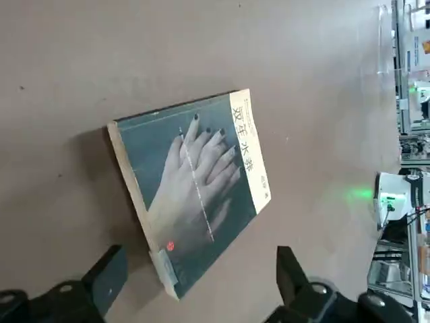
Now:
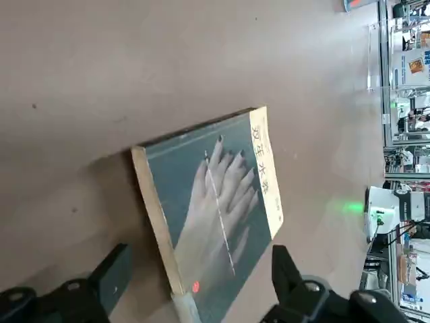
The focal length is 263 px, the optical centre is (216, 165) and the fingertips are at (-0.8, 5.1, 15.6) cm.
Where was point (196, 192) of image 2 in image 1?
[171, 163]
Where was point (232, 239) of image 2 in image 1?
[211, 209]
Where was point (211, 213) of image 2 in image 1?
[186, 183]
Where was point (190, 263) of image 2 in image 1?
[164, 225]
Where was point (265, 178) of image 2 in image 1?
[249, 156]
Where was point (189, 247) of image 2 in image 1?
[163, 210]
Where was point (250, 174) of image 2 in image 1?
[231, 152]
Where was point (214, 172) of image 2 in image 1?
[190, 147]
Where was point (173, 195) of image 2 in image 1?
[147, 163]
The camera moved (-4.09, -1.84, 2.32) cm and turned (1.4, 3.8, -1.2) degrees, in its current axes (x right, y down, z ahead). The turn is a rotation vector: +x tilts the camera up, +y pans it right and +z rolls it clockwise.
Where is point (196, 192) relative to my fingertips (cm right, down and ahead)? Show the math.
Same point in image 1: (171, 163)
Lens distortion: small
Without the rotation = (171, 163) rotated by (-1.4, -3.8, 1.2) degrees = (153, 168)
Parallax in x = 153 − 196 = -43 px
Pixels from centre = 153 − 216 = -63 px
Depth = (focal length × move right − pixels from centre × move ahead) ÷ parallax = (263 × (-4.09) − (-63) × 2.32) ÷ (-43) = (-1075.67 − (-146.16)) ÷ (-43) = -929.51 ÷ (-43) = 21.6 cm
Right of the camera = (x − centre x) × depth ÷ focal length = (196 − 216) × 21.6 ÷ 263 = -1.6 cm
Down from the camera = (y − centre y) × depth ÷ focal length = (192 − 165) × 21.6 ÷ 263 = 2.2 cm
From the fingertips = (right, down, depth) − fingertips = (-1.6, 2.2, 21.6) − (-0.8, 5.1, 15.6) = (-0.8, -2.9, 6.0) cm
Would closing now pinch that exact spot? no
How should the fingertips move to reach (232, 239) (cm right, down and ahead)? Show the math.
Same point in image 1: (211, 209)
Lens distortion: small
Without the rotation = (211, 209) rotated by (-1.4, -3.8, 1.2) degrees = (192, 216)
Parallax in x = 192 − 232 = -40 px
Pixels from centre = 192 − 216 = -24 px
Depth = (focal length × move right − pixels from centre × move ahead) ÷ parallax = (263 × (-4.09) − (-24) × 2.32) ÷ (-40) = (-1075.67 − (-55.68)) ÷ (-40) = -1019.99 ÷ (-40) = 25.5 cm
Right of the camera = (x − centre x) × depth ÷ focal length = (232 − 216) × 25.5 ÷ 263 = 1.6 cm
Down from the camera = (y − centre y) × depth ÷ focal length = (239 − 165) × 25.5 ÷ 263 = 7.2 cm
From the fingertips = (right, down, depth) − fingertips = (1.6, 7.2, 25.5) − (-0.8, 5.1, 15.6) = (2.4, 2.1, 9.9) cm
Would closing now pinch that exact spot? no
